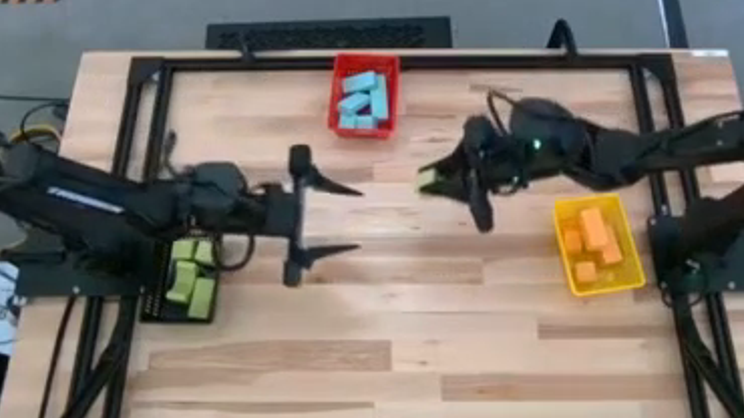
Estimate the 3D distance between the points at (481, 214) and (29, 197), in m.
0.564
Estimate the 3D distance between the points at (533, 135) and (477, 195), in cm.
10.8
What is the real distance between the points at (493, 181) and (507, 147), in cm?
5.0
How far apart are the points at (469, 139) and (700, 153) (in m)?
0.272
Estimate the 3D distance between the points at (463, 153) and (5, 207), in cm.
58.6
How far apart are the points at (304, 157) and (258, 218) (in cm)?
9.7
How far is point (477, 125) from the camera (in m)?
0.833
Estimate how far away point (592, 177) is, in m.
0.806
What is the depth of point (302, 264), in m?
0.821
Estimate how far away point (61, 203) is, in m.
0.841
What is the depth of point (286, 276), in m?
0.807
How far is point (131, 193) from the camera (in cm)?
78.6
